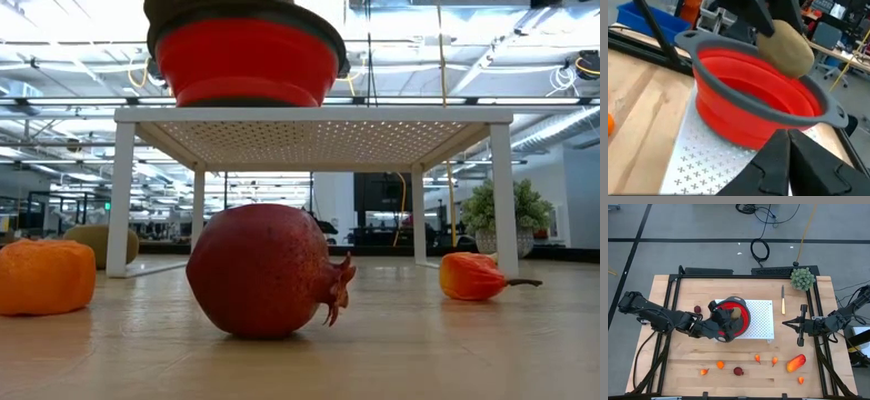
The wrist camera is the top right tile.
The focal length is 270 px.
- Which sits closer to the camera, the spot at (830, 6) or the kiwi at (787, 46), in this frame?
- the kiwi at (787, 46)
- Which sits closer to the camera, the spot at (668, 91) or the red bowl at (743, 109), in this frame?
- the red bowl at (743, 109)
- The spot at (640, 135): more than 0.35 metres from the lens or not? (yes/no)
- yes
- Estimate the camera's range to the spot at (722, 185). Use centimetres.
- 26.8 centimetres
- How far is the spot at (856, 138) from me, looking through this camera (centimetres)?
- 265.9 centimetres
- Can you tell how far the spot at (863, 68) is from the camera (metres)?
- 2.285 metres
